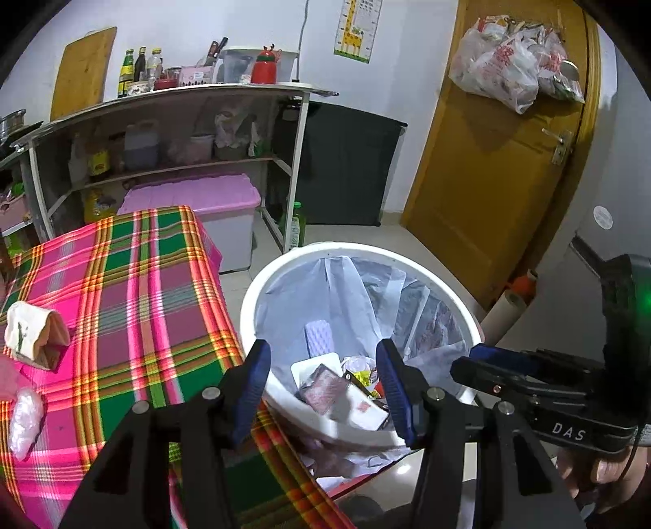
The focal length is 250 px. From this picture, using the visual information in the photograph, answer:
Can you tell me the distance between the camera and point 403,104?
112.4 cm

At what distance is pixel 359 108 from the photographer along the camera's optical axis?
3.800 ft

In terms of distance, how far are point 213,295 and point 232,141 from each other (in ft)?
3.068

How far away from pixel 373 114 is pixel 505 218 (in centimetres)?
81.9

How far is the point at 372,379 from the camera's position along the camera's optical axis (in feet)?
0.943

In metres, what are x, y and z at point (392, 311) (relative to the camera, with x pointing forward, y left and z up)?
(0.334, -0.097, -0.043)

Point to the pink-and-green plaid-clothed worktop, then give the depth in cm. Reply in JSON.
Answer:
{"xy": [121, 293], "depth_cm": 19.5}

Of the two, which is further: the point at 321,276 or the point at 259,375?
the point at 321,276

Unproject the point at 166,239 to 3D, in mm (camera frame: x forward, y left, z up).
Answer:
(272, 198, 52)

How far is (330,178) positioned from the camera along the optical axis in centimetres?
122.0

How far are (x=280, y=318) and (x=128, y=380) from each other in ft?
0.568

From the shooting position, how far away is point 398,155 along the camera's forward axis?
1.283 m

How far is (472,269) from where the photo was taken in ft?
3.742

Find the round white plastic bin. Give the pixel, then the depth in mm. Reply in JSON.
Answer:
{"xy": [357, 253], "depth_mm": 318}

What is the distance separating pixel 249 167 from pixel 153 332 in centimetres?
112.1

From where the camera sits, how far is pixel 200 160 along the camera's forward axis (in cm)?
87.8

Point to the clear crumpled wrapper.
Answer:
(25,422)

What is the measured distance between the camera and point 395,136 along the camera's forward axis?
3.821 feet

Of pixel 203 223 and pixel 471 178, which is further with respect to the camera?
pixel 471 178

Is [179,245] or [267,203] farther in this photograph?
[267,203]
